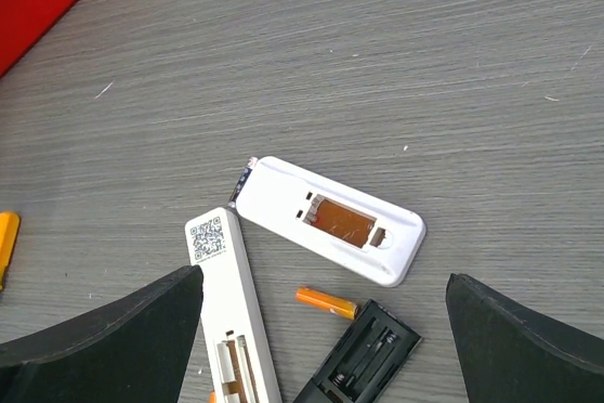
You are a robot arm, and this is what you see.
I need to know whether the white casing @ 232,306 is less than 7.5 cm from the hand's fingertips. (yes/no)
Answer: no
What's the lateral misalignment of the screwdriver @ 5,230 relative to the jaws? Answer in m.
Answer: left: 0.296 m
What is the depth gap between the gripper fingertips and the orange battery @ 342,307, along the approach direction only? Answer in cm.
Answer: 5.1 cm
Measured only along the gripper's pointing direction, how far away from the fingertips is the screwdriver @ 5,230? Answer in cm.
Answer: 16.4 cm
